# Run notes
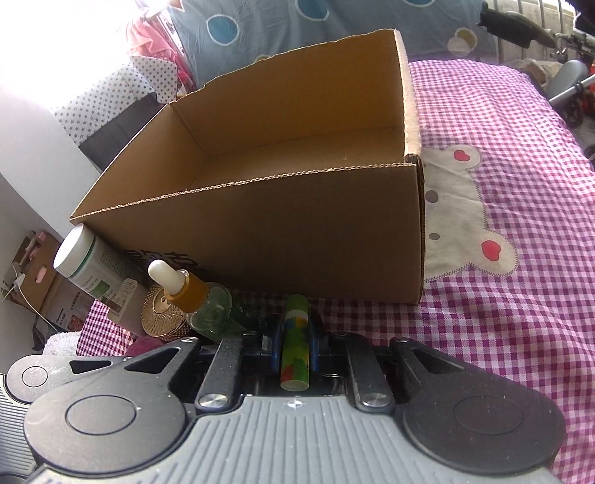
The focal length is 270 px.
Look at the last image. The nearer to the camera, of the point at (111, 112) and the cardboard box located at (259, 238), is the cardboard box located at (259, 238).
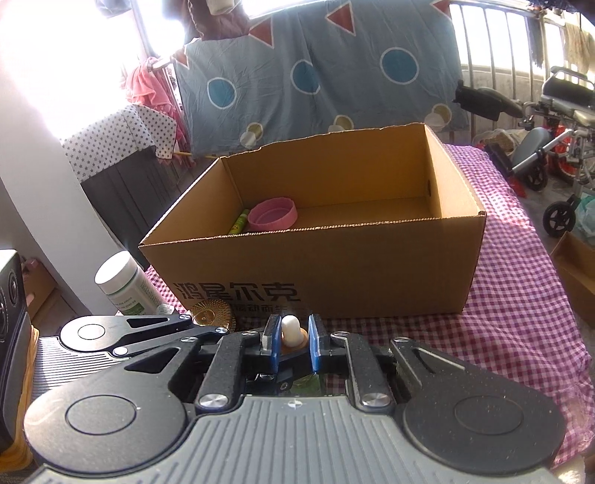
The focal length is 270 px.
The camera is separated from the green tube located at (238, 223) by 40 cm.
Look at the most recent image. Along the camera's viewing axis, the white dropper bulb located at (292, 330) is 13 cm out.
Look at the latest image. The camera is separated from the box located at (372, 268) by 19 cm.
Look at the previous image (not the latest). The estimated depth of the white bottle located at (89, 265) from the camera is 18 cm.
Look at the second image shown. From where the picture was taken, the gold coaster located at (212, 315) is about 23 cm away.
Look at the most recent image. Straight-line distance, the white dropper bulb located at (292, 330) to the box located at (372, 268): 9 cm.
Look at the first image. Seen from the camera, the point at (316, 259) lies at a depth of 14 cm.
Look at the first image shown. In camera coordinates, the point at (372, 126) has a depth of 27 cm.
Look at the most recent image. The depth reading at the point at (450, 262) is 18 cm.
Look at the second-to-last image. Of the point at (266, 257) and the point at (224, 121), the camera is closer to the point at (266, 257).
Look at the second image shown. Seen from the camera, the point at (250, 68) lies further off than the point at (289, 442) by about 123 cm.
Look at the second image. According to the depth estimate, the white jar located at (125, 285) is 23 cm from the camera.
